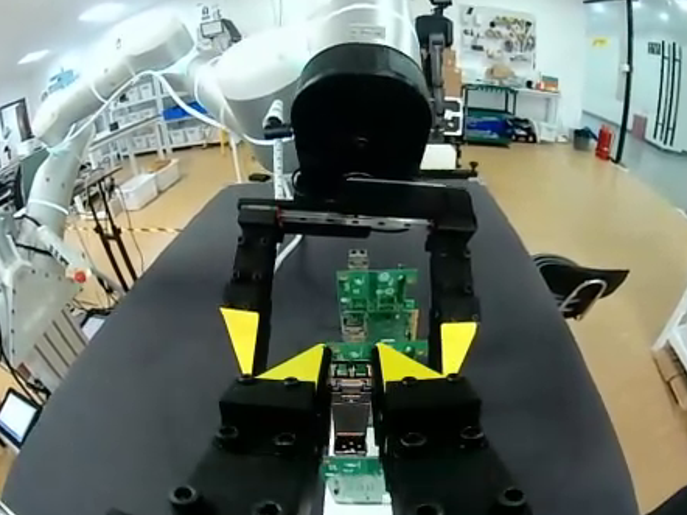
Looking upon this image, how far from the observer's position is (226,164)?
11.869ft

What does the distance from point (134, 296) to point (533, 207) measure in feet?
8.370

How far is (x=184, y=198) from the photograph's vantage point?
2.896m

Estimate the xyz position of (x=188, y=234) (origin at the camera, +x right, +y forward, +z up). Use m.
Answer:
(-0.330, 0.645, 0.044)

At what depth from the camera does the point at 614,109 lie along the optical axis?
9.499 feet

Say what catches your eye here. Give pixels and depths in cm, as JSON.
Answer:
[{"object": "module", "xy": [350, 428], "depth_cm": 11.7}]

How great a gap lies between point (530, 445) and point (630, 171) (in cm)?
427.9

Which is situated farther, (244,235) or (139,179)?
(139,179)

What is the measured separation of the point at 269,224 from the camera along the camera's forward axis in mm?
179

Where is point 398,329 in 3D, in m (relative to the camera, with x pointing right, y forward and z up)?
(0.049, 0.290, -0.065)

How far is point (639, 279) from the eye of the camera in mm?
1380

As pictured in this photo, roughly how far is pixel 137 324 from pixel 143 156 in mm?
5180

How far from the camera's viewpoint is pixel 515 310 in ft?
1.304

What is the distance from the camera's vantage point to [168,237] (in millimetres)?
2266

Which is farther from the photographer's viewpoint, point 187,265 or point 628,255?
point 628,255

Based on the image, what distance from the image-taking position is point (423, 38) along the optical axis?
6.397 ft

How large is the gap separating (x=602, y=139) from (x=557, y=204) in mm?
2112

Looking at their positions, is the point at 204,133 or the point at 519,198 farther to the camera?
the point at 204,133
